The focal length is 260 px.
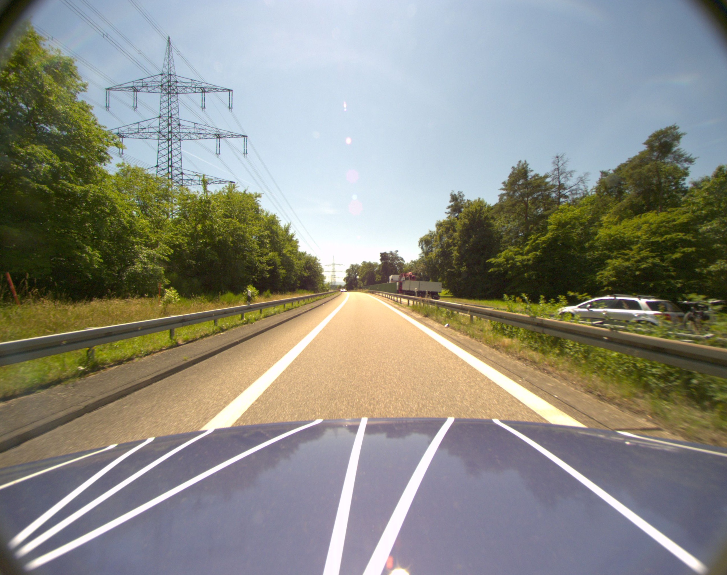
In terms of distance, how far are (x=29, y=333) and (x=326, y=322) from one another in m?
8.75

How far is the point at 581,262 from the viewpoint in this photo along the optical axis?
25955mm

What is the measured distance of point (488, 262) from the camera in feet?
118

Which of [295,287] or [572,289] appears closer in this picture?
[572,289]

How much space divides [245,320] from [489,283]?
104 feet

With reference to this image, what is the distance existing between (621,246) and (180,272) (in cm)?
4086

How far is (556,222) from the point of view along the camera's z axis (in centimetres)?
2721

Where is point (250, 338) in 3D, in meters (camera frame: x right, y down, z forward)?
(-3.70, 1.55, 8.23)

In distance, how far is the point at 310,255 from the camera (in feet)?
183

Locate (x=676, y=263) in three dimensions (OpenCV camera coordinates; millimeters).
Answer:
(26347, -2278, 21583)

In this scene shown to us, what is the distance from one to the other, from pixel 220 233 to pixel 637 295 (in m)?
34.4

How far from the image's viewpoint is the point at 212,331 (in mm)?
8344

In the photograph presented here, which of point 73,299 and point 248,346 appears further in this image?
point 73,299

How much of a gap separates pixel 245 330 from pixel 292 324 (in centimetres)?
266

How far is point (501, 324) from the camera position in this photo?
640 cm

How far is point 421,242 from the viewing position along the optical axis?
4802 centimetres

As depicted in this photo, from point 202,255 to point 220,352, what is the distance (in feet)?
59.1

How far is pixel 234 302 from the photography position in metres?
17.6

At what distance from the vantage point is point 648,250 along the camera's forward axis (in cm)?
2256

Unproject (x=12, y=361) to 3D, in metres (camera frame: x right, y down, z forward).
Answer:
(-4.64, 0.93, 3.36)

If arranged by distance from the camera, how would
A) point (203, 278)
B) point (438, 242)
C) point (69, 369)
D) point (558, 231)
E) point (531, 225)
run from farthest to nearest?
1. point (438, 242)
2. point (531, 225)
3. point (558, 231)
4. point (203, 278)
5. point (69, 369)

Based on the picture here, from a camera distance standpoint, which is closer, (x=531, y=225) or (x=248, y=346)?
(x=248, y=346)

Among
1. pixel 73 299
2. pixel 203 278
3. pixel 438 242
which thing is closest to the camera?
pixel 73 299
